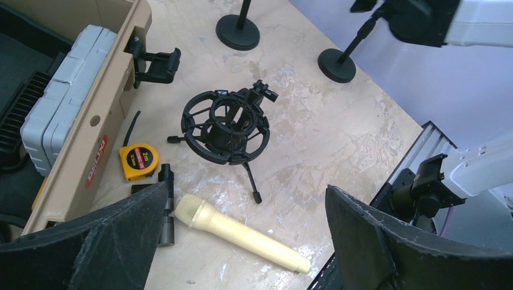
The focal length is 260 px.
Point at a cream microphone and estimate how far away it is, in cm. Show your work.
Pixel: (241, 232)
Endpoints: (178, 203), (304, 273)
Apparent span = √((304 − 178)² + (273 − 203)²) = 144 px
Physical span ≈ 23.1 cm
Depth = focal length × physical span ÷ apparent span = 260 × 23.1 ÷ 144 = 41.7 cm
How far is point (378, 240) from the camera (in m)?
0.08
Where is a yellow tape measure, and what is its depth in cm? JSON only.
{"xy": [138, 162], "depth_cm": 41.7}
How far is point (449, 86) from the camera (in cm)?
63.4
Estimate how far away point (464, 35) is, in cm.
26.9
